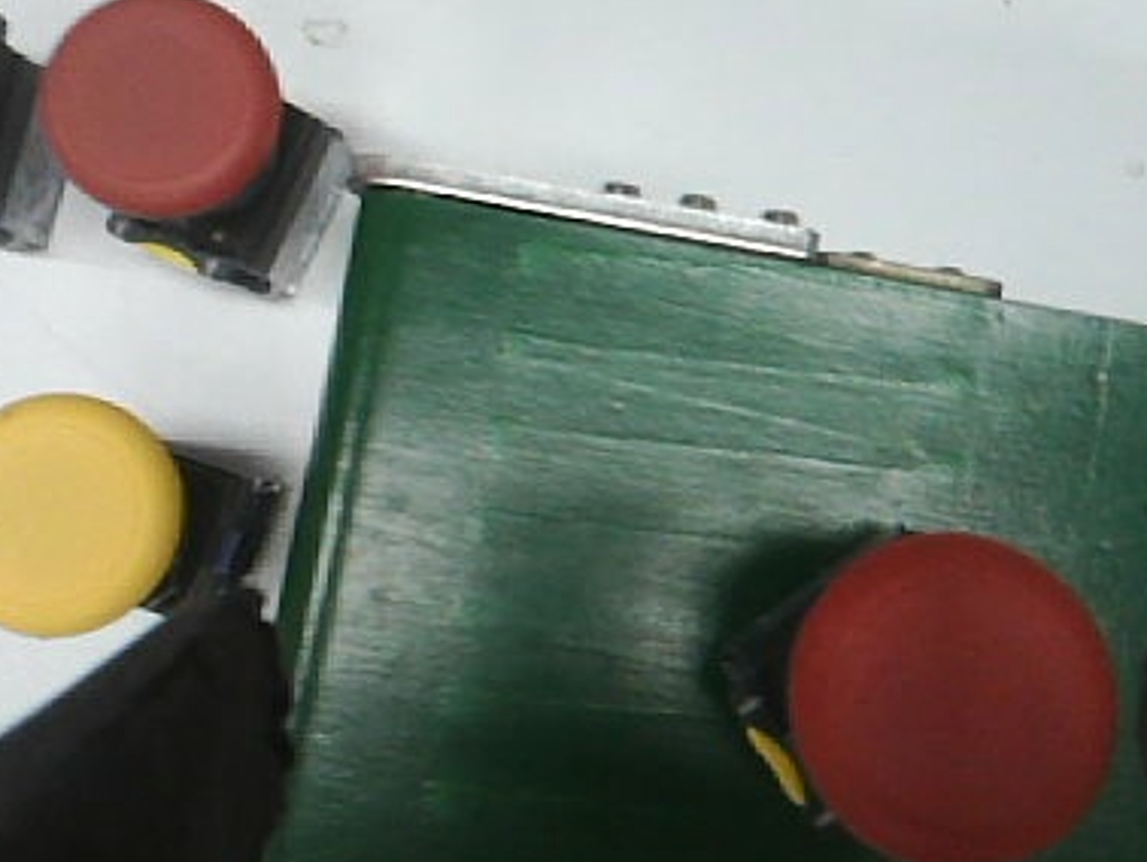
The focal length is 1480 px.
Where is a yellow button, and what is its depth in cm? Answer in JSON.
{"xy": [56, 520], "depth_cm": 23.6}
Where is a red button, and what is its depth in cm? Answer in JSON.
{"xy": [954, 687], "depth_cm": 17.3}
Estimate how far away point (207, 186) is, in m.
0.24
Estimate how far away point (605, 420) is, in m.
0.25
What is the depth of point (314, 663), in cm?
24.1
